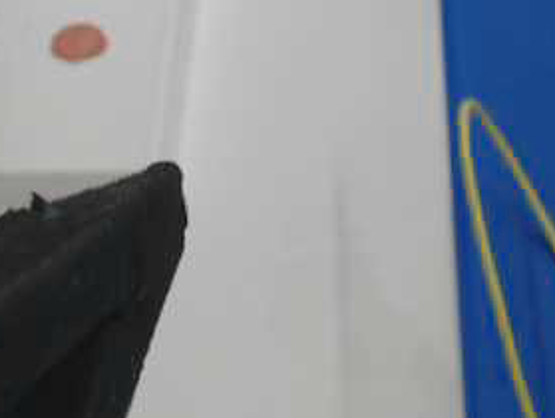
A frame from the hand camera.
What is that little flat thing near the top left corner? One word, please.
Disc
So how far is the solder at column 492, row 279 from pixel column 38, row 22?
155 mm
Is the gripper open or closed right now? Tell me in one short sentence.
I can't tell, because only one dark finger is in view.
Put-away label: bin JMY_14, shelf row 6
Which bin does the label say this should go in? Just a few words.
Bin JMY_14
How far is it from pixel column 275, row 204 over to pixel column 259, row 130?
27 mm
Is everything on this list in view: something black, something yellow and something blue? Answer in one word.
Yes
